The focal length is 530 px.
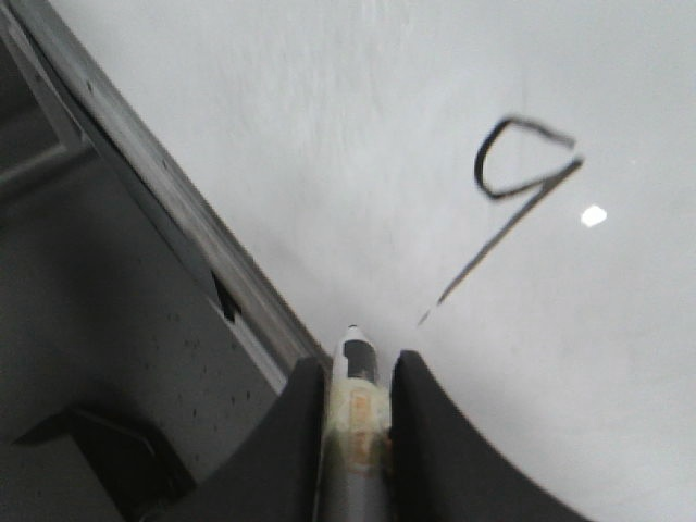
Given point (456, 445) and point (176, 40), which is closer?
point (456, 445)

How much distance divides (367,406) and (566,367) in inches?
4.42

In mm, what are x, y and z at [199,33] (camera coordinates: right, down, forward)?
(-71, -100, 248)

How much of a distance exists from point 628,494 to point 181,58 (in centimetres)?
25.8

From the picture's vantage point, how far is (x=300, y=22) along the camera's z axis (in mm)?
220

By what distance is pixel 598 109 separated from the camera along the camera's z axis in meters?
0.173

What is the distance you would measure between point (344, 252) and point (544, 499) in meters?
0.167

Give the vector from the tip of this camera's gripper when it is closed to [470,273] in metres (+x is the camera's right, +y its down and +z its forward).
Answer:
(0.043, -0.023, 0.082)

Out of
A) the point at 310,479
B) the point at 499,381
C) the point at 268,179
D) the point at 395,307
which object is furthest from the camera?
the point at 268,179

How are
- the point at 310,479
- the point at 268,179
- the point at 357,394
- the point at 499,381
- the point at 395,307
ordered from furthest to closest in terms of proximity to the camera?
1. the point at 268,179
2. the point at 395,307
3. the point at 499,381
4. the point at 357,394
5. the point at 310,479

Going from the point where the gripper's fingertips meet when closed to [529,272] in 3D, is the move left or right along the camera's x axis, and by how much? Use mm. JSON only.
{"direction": "right", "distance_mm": 61}

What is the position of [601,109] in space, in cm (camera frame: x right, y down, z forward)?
(8.0, -4.5, 17.3)

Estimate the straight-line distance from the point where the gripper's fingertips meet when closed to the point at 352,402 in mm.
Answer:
20

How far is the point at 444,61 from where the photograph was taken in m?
0.195

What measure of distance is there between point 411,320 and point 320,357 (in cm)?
4.9

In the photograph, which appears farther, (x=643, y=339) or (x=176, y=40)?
(x=176, y=40)

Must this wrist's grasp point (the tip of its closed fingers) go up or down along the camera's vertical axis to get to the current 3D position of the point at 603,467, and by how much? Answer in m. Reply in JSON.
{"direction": "down", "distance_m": 0.042}

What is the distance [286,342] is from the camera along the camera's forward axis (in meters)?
0.240

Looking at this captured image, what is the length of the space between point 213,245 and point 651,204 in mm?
186

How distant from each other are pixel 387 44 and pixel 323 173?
0.057 meters

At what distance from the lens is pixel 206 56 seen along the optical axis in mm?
248

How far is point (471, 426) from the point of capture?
82mm

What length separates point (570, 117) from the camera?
178mm

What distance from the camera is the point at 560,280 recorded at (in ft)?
0.598

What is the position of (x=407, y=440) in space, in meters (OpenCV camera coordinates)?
(0.008, 0.029, 0.082)

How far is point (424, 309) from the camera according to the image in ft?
0.686

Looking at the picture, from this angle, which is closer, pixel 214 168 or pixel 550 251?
pixel 550 251
